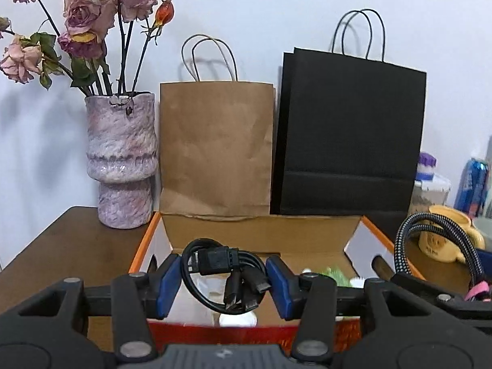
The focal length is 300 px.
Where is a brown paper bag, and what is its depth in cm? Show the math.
Position in the image: (214, 126)
Edges: (159, 123), (272, 128)
Span in pixels = √((272 − 159)² + (128 − 123)²) = 113 px
True span ≈ 20.7 cm
Distance from the camera = focal length × true span / span in pixels = 300 × 20.7 / 113 = 55.0 cm
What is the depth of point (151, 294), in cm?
10.2
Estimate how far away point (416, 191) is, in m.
0.496
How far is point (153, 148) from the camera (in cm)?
52.3
